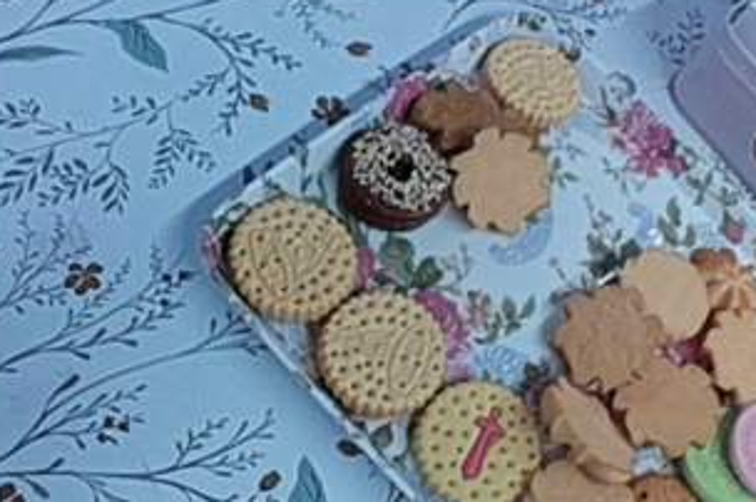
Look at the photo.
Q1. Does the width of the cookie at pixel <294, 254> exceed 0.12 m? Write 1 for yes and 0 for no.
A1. 0

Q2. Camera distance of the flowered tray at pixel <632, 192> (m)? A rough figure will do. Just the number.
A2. 0.38

